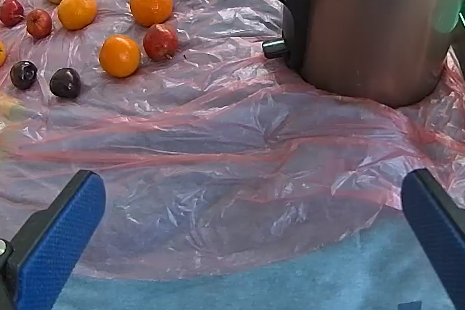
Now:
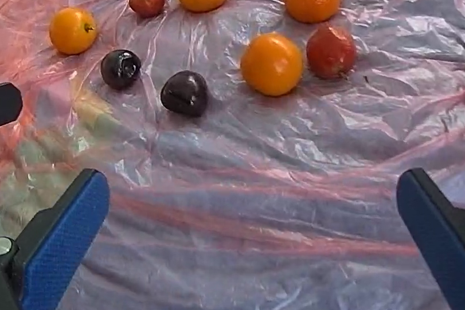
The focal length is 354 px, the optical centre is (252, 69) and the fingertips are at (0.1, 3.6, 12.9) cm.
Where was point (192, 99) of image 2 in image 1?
[69, 85]
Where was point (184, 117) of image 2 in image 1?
[67, 99]
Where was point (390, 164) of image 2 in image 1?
[192, 105]
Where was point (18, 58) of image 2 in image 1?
out of view
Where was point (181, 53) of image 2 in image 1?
[63, 59]
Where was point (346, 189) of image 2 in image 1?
[163, 123]
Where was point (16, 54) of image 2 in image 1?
out of view
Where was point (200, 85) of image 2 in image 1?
[74, 76]
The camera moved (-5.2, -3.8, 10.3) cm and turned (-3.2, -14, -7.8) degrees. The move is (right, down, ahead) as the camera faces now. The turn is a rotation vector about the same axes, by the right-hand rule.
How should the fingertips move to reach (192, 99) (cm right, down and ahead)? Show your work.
Same point in image 1: (69, 85)
Lens distortion: large, but it has little effect on this depth
With the camera's turn undone = (69, 85) rotated by (3.2, 14, 7.8) degrees = (169, 47)
Disparity in y = 47 − 99 = -52 px
Pixels from centre = 47 − 69 = -22 px
Depth = (focal length × move down − pixels from centre × move ahead) / disparity = (354 × (-3.8) − (-22) × 10.3) / (-52) = (-1345.2 − (-226.6)) / (-52) = -1118.6 / (-52) = 21.5 cm
Right of the camera = (x − centre x) × depth / focal length = (192 − 252) × 21.5 / 354 = -3.6 cm
Down from the camera = (y − centre y) × depth / focal length = (99 − 69) × 21.5 / 354 = 1.8 cm
From the fingertips = (right, down, depth) − fingertips = (-3.6, 1.8, 21.5) − (0.1, 3.6, 12.9) = (-3.7, -1.8, 8.6) cm
If I closed now, would that point be between the fingertips? no
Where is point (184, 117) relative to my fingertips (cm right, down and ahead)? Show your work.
Same point in image 1: (67, 99)
Lens distortion: large, but it has little effect on this depth
With the camera's turn undone = (67, 99) rotated by (3.2, 14, 7.8) degrees = (166, 60)
Disparity in y = 60 − 117 = -57 px
Pixels from centre = 60 − 69 = -9 px
Depth = (focal length × move down − pixels from centre × move ahead) / disparity = (354 × (-3.8) − (-9) × 10.3) / (-57) = (-1345.2 − (-92.7)) / (-57) = -1252.5 / (-57) = 22.0 cm
Right of the camera = (x − centre x) × depth / focal length = (184 − 252) × 22.0 / 354 = -4.2 cm
Down from the camera = (y − centre y) × depth / focal length = (117 − 69) × 22.0 / 354 = 3.0 cm
From the fingertips = (right, down, depth) − fingertips = (-4.2, 3.0, 22.0) − (0.1, 3.6, 12.9) = (-4.3, -0.6, 9.1) cm
If I closed now, would that point be between the fingertips? no
